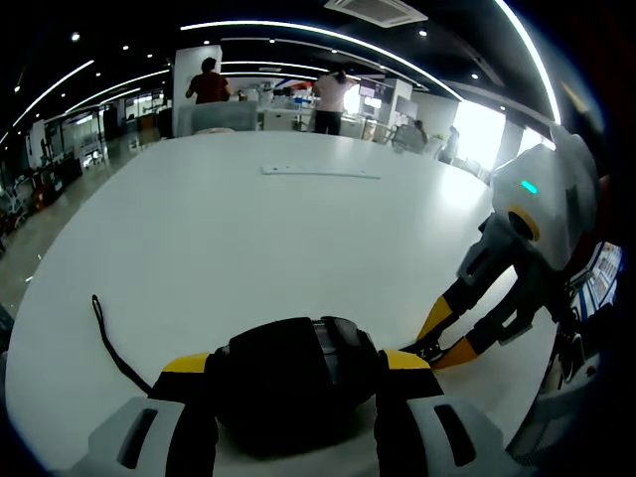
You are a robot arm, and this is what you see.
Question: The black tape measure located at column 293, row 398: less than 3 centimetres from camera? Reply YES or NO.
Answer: NO.

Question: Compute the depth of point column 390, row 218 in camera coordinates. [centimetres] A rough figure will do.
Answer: Approximately 34 centimetres.

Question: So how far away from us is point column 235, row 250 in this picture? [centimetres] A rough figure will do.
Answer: Approximately 23 centimetres.

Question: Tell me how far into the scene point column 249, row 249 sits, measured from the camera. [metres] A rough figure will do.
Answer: Approximately 0.23 metres.

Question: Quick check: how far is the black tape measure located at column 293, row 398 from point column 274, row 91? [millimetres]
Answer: Approximately 6565 millimetres.

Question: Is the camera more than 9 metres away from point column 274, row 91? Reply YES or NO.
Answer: NO.

